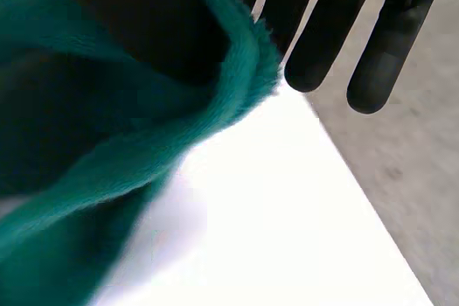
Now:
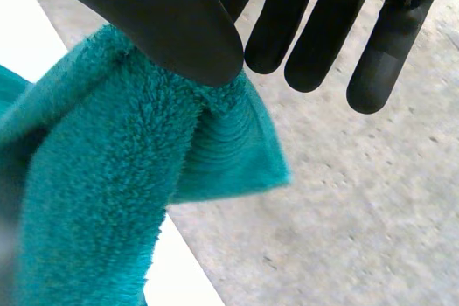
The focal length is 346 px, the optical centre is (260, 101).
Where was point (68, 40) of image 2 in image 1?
hidden
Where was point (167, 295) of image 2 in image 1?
[390, 284]
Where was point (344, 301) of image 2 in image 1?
out of view
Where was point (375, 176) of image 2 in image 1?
out of view
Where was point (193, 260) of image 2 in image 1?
[402, 257]
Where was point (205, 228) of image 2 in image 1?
[414, 229]
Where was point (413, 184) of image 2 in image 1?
out of view
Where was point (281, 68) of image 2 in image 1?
out of view
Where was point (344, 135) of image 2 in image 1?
out of view
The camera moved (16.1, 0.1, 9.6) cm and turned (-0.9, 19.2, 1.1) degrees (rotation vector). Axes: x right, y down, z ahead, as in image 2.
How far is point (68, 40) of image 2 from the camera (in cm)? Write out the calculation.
Same point in image 1: hidden, so can't triangulate
Depth ≈ 66.9 cm
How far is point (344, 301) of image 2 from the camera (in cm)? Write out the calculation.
Same point in image 1: out of view, so can't triangulate
Depth ≈ 55.9 cm
